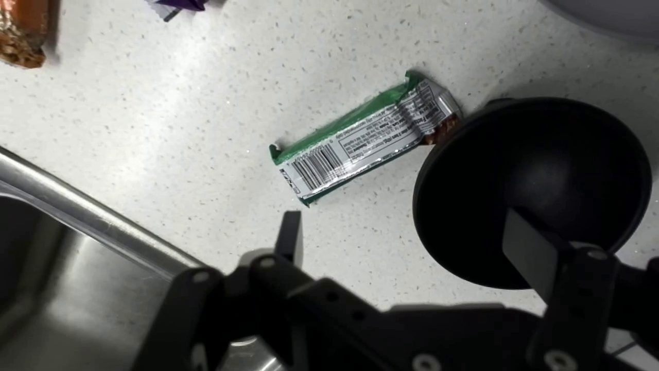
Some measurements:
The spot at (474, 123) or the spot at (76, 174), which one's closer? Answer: the spot at (474, 123)
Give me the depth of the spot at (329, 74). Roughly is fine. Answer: 251 millimetres
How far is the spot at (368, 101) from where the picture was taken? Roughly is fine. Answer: 248 millimetres
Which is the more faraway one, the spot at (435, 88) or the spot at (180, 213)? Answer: the spot at (180, 213)
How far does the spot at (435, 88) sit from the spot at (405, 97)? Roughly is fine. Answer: 23 millimetres
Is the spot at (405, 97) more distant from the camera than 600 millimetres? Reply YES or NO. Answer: NO
